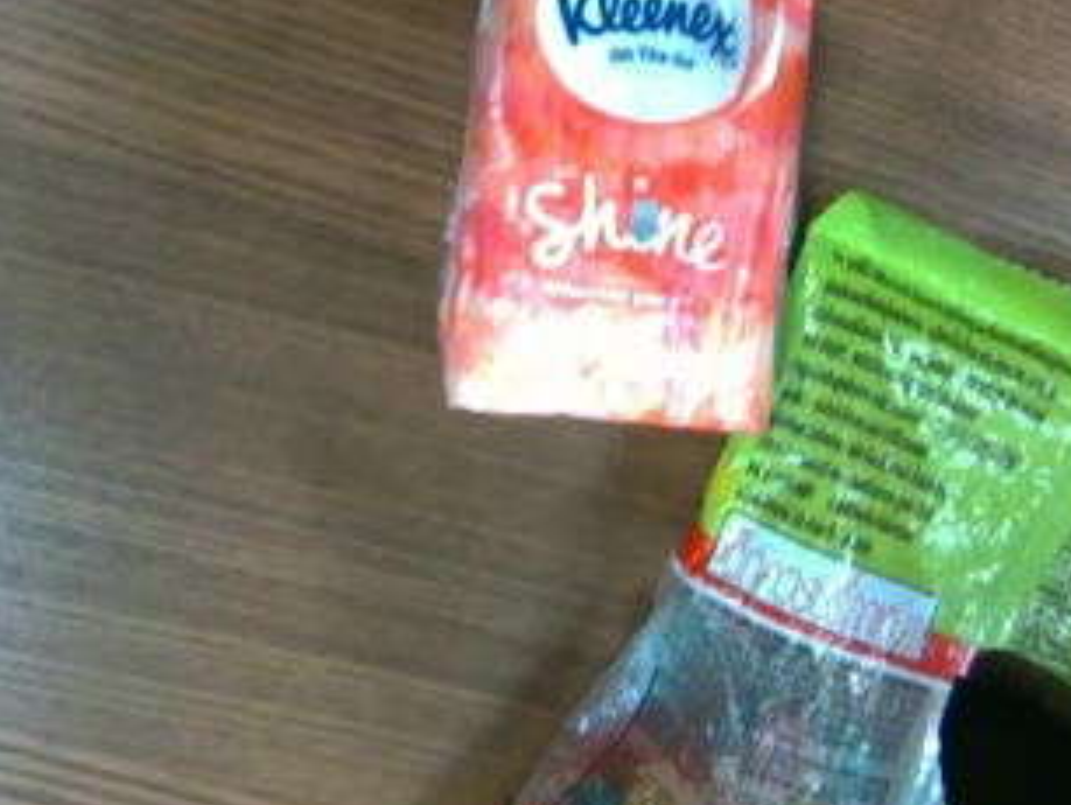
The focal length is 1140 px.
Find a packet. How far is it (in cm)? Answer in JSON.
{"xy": [642, 47], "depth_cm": 17.0}
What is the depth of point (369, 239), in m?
0.208
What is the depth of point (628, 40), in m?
0.170
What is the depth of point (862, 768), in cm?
20.9
